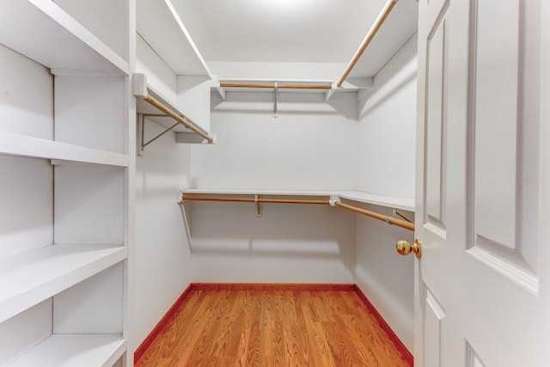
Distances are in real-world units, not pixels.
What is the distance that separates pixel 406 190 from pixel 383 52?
94 centimetres

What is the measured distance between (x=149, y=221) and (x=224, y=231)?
0.90 meters

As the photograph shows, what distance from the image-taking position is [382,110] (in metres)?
1.91

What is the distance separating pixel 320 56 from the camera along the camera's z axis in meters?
2.23

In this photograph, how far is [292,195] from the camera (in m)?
2.29

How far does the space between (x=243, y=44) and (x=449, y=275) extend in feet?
6.84

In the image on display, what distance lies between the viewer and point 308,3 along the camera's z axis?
1550 millimetres

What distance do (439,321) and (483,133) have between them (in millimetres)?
453

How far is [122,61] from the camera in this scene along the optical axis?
0.73 m

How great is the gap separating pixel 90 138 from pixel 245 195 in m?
1.65

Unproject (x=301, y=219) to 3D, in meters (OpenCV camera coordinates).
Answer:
(0.25, 0.35, 2.44)

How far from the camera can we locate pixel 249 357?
1479 millimetres

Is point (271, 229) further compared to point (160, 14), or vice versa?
point (271, 229)

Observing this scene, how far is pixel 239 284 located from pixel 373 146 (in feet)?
5.73

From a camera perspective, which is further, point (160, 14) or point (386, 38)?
point (386, 38)

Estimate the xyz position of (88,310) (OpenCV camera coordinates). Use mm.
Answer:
(-560, 381, 754)

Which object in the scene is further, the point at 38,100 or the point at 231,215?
the point at 231,215

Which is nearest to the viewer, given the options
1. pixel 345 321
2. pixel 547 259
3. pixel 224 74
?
pixel 547 259

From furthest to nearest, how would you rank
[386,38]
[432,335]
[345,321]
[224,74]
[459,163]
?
[224,74]
[345,321]
[386,38]
[432,335]
[459,163]

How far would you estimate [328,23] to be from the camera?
5.72 ft

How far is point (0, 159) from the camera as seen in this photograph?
651mm

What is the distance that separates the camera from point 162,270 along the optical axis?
1.80m

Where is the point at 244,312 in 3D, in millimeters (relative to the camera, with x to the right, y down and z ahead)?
(-240, 1012, 1979)
